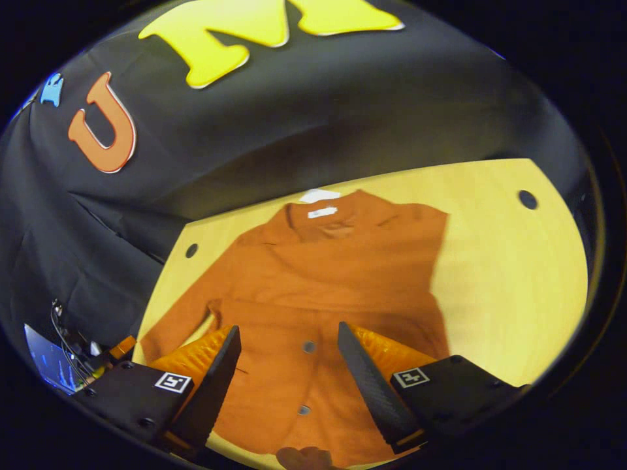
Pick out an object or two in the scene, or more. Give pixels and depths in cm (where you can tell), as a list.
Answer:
- rust-orange buttoned jacket (326, 286): 30.4 cm
- counter (509, 261)

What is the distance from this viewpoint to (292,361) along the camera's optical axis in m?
0.250

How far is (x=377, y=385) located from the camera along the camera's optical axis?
0.068 m

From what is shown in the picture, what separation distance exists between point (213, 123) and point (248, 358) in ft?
1.520

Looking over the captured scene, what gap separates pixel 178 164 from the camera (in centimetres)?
37.7

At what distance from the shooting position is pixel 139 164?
1.172 feet

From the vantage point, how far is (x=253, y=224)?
1.703 ft

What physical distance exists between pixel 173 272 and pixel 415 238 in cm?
67.2

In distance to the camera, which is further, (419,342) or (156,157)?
(156,157)

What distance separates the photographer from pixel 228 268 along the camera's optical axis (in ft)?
1.423

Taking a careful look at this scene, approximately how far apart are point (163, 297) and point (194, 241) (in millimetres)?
234

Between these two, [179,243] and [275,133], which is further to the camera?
[179,243]

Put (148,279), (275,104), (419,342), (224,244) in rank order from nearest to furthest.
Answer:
(419,342) → (275,104) → (224,244) → (148,279)

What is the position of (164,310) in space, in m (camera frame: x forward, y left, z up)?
(0.461, 0.427, -0.251)

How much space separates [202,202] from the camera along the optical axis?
539 millimetres

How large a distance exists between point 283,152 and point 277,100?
128 millimetres

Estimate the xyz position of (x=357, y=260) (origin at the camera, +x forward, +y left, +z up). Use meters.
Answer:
(0.318, -0.069, -0.043)

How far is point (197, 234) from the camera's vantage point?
0.632 metres
